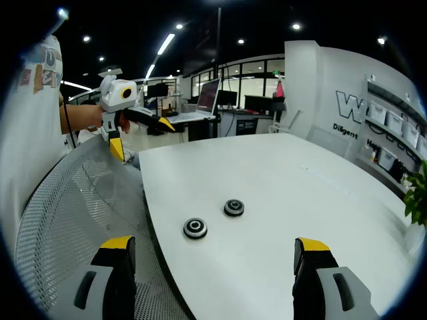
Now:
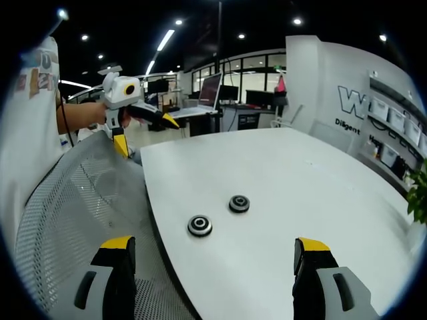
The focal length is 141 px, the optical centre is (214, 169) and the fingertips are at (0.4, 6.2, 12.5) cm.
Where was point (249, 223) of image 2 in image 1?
[245, 227]
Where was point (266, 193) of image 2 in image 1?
[261, 197]
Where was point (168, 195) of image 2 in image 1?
[165, 199]
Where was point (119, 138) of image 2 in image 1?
[115, 141]
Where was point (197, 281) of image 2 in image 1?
[193, 282]
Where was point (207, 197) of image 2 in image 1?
[202, 200]
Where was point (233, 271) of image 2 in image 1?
[228, 272]
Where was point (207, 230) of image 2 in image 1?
[202, 233]
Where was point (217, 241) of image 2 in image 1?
[212, 244]
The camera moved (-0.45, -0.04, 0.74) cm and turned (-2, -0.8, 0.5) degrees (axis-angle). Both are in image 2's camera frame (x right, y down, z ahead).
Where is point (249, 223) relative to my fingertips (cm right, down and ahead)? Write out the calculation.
In image 1: (245, 227)
Lens distortion: small
With the camera's turn undone = (245, 227) rotated by (2, 0.8, -0.5) degrees = (247, 221)
Parallax in x = 247 - 249 = -2 px, too small to triangulate
Depth by eye ~ 25.5 cm
Right of the camera ~ 6.8 cm
Down from the camera ~ 10.5 cm
Offset = (right, down, depth) - fingertips = (6.8, 10.5, 25.5) - (0.4, 6.2, 12.5) = (6.4, 4.3, 13.0) cm
Between the fingers? no
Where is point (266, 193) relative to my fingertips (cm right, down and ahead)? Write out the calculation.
In image 1: (261, 197)
Lens distortion: small
With the camera's turn undone = (261, 197) rotated by (2, 0.8, -0.5) degrees = (263, 192)
Parallax in x = 263 - 266 = -3 px, too small to triangulate
Depth by eye ~ 33.4 cm
Right of the camera ~ 12.9 cm
Down from the camera ~ 6.0 cm
Offset = (right, down, depth) - fingertips = (12.9, 6.0, 33.4) - (0.4, 6.2, 12.5) = (12.5, -0.2, 20.9) cm
Between the fingers? no
